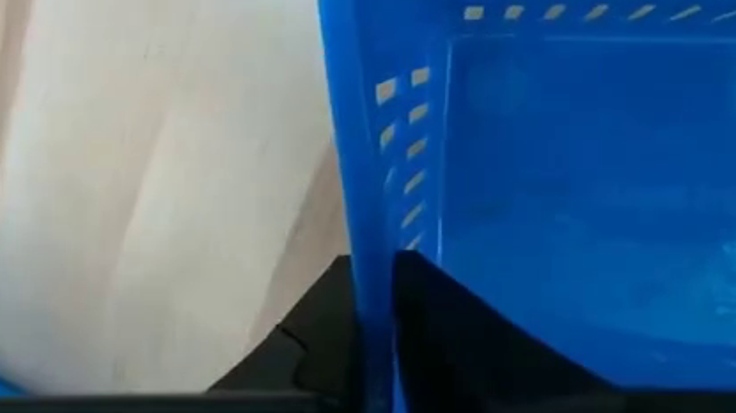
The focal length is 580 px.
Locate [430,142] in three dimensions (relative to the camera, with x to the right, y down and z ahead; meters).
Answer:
(0.013, -0.014, 0.128)

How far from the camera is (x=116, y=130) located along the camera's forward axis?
0.493ft

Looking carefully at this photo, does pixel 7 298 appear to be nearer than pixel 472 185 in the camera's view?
No

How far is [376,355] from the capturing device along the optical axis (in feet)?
0.284

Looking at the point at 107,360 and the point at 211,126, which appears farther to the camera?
the point at 107,360

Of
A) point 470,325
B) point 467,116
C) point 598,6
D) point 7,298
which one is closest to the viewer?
point 470,325

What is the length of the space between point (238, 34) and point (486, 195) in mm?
70

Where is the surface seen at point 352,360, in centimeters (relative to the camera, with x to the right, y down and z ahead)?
(-0.2, 1.8, 6.9)

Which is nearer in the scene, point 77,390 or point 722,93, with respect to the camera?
point 722,93

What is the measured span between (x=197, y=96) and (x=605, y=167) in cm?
9.7

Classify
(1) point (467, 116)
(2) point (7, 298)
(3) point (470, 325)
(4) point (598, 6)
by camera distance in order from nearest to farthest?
(3) point (470, 325) < (4) point (598, 6) < (1) point (467, 116) < (2) point (7, 298)

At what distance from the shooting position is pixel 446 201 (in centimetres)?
13.5

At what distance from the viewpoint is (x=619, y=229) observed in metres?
0.132

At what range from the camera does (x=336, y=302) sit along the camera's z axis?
3.30 inches

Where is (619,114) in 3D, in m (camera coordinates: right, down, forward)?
(0.052, -0.019, 0.123)

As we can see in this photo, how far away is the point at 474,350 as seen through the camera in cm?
7.0

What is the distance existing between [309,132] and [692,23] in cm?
8.2

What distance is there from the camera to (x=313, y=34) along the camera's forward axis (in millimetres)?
131

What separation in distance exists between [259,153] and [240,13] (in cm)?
3.5

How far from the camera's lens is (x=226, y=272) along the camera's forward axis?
16.0 cm

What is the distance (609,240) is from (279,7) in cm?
9.2

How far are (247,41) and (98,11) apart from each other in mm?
41

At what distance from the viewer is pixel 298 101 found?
0.138 m
